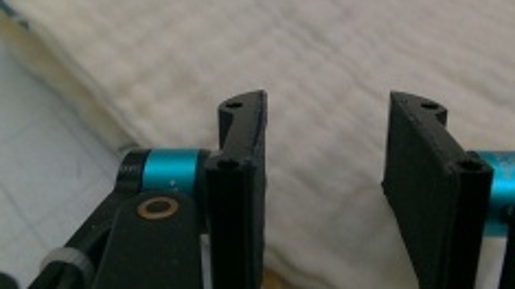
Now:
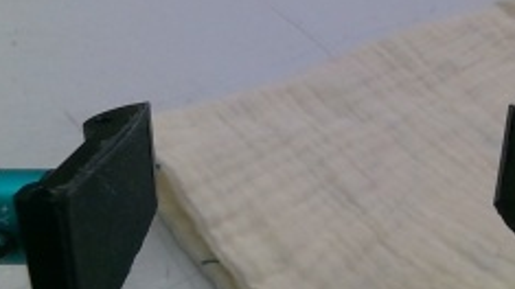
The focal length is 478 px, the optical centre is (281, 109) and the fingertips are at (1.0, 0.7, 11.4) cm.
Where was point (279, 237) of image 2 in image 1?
[214, 96]
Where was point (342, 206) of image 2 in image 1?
[306, 46]
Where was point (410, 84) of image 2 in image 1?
out of view
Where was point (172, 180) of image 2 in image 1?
[48, 41]
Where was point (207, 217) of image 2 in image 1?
[107, 85]
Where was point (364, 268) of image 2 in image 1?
[338, 120]
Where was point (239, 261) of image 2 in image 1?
[159, 137]
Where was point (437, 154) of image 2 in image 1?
out of view
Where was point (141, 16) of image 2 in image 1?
out of view
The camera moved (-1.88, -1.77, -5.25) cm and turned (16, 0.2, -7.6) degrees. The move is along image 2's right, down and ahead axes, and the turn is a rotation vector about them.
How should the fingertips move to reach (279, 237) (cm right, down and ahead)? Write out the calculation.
Same point in image 1: (214, 96)
Lens distortion: small
Corrected for the turn = (214, 96) rotated by (-16, -0.2, 7.6) degrees = (204, 222)
Parallax in x = 204 − 279 = -75 px
Pixels from centre = 204 − 281 = -77 px
Depth = (focal length × move right − pixels from centre × move ahead) / parallax = (478 × (-1.88) − (-77) × (-5.25)) / (-75) = (-898.64 − 404.25) / (-75) = -1302.89 / (-75) = 17.4 cm
Right of the camera = (x − centre x) × depth / focal length = (279 − 281) × 17.4 / 478 = -0.1 cm
Down from the camera = (y − centre y) × depth / focal length = (237 − 109) × 17.4 / 478 = 4.7 cm
From the fingertips = (right, down, depth) − fingertips = (-0.1, 4.7, 17.4) − (1.0, 0.7, 11.4) = (-1.1, 4.0, 6.0) cm
Is that point where the fingertips would close? no
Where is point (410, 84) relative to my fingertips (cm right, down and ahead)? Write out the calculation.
Same point in image 1: out of view, so can't triangulate
Estimated depth ≈ 27.0 cm
Right of the camera = (x − centre x) × depth / focal length = (410 − 281) × 27.0 / 478 = 7.3 cm
Down from the camera = (y − centre y) × depth / focal length = (84 − 109) × 27.0 / 478 = -1.4 cm
From the fingertips = (right, down, depth) − fingertips = (7.3, -1.4, 27.0) − (1.0, 0.7, 11.4) = (6.3, -2.1, 15.6) cm
Is that point where the fingertips would close? no
